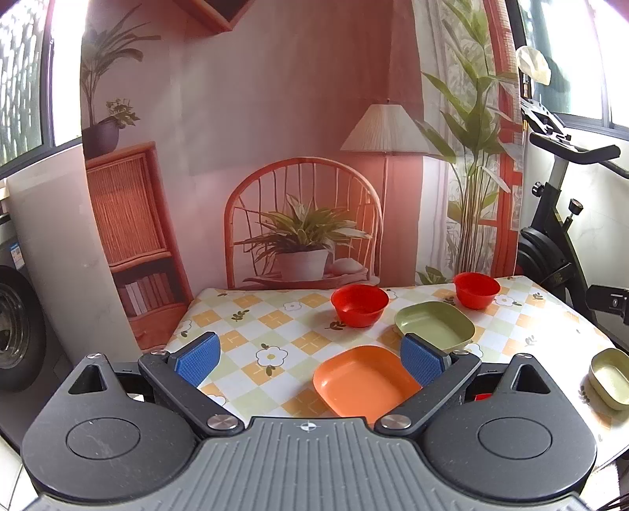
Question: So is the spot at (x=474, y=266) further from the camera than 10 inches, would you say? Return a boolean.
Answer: True

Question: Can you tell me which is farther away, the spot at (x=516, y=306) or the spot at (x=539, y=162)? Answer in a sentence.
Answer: I'd go with the spot at (x=539, y=162).

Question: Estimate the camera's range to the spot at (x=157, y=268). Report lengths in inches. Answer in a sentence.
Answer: That's 28.7 inches.

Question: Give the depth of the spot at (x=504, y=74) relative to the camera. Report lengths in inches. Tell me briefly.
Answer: 23.7 inches.

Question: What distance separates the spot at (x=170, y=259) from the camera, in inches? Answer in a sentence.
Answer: Its depth is about 28.8 inches.

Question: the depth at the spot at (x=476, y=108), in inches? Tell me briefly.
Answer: 25.5 inches.

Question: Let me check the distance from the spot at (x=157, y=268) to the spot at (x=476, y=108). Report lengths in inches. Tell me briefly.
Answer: Estimated: 39.5 inches.

